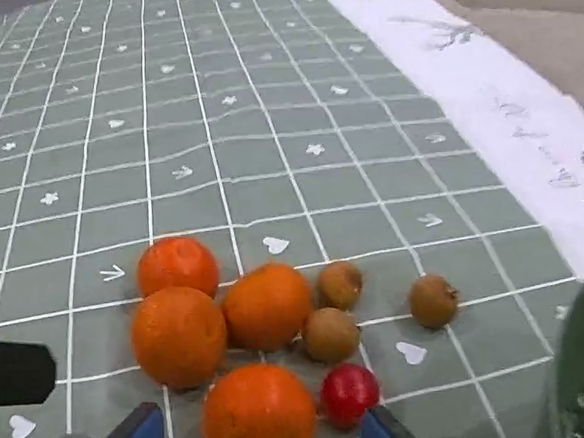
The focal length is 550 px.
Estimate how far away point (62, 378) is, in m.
0.263
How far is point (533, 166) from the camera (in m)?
0.373
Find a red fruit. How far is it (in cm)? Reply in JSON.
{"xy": [350, 395], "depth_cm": 22.7}
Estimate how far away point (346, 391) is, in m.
0.228
